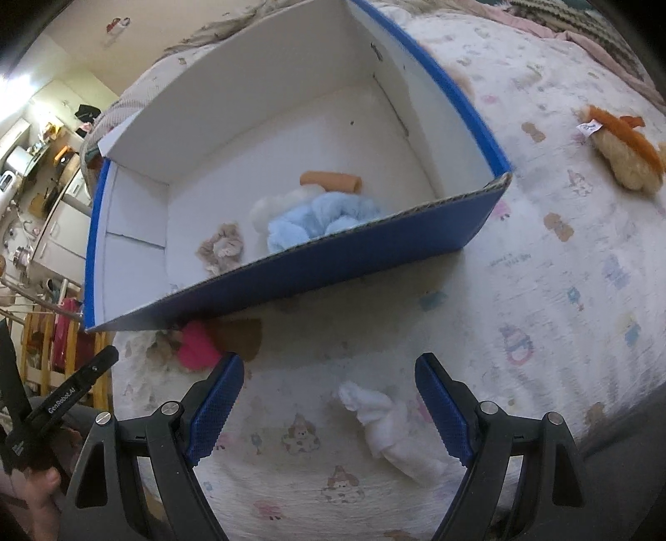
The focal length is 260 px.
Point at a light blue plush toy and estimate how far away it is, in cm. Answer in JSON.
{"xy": [331, 213], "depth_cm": 17.3}
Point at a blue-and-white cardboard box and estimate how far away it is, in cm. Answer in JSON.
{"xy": [324, 85], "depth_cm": 21.9}
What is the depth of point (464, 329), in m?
0.152
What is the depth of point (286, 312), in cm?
21.0
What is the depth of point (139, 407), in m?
0.243
